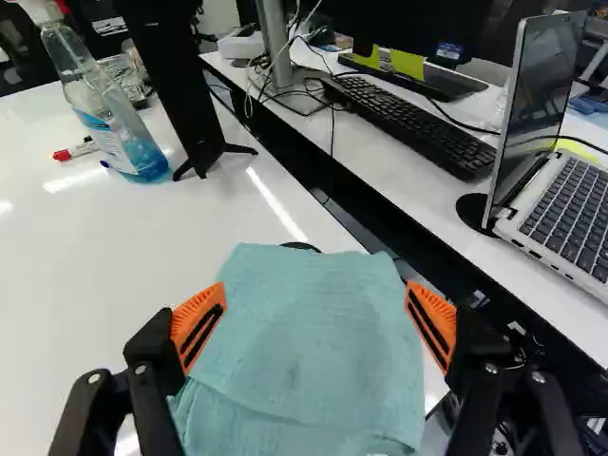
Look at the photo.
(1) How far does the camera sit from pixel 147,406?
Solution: 3.5 in
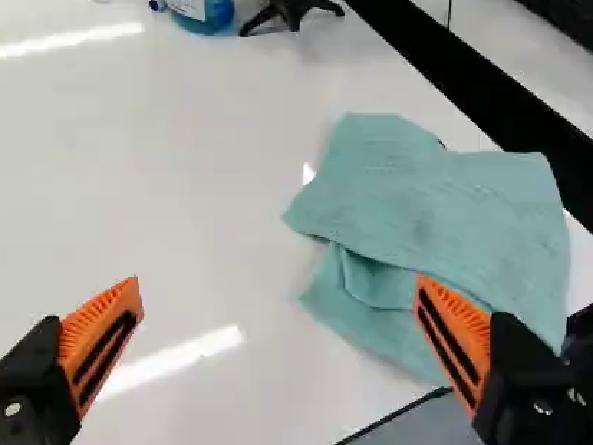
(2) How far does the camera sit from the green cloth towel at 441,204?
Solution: 11.2 in
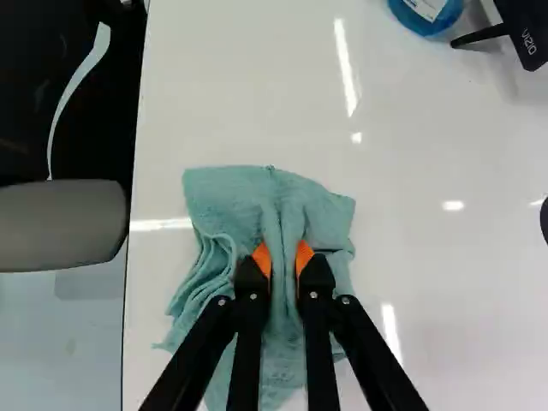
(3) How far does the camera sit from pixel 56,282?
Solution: 36.4 in
